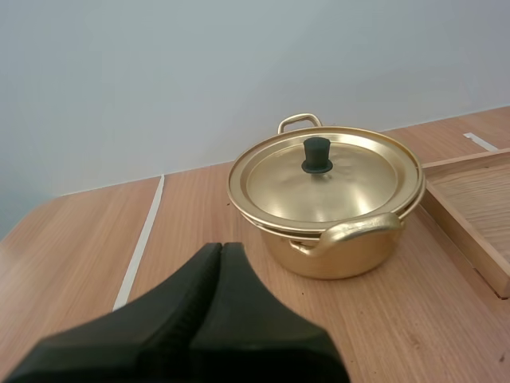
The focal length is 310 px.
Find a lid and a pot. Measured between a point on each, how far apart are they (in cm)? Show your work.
Lid: at (307, 179), depth ≈ 27.0 cm
Pot: at (328, 193), depth ≈ 25.1 cm
Difference in the image plane ≈ 1.9 cm
Depth difference = 27.0 − 25.1 = 1.9 cm
Total distance = √(difference in the image plane² + depth difference²) = √(1.9² + 1.9²) = 2.7 cm
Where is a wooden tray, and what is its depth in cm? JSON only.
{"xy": [466, 199], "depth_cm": 31.3}
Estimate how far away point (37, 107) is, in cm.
43.2
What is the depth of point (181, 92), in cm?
43.6
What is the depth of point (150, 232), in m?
0.380
